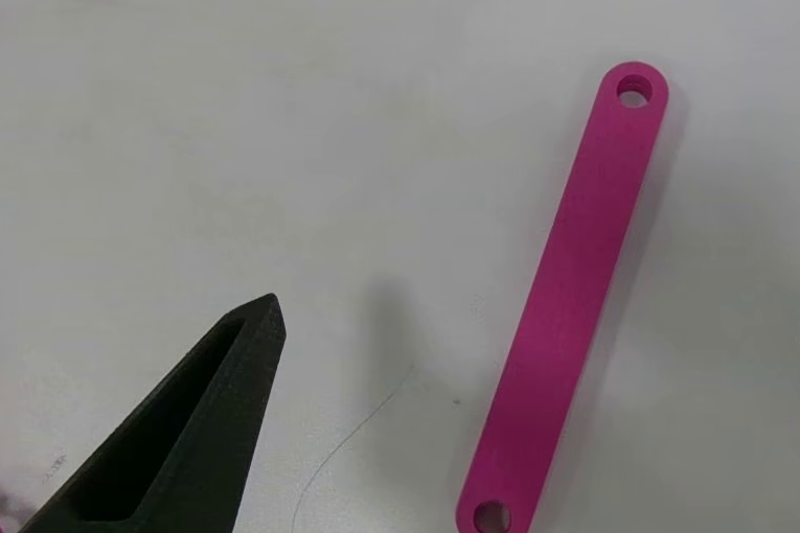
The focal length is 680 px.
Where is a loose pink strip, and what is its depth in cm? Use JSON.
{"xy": [562, 308], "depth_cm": 16.7}
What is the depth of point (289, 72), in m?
0.19
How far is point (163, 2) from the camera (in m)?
0.20
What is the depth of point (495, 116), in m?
0.18
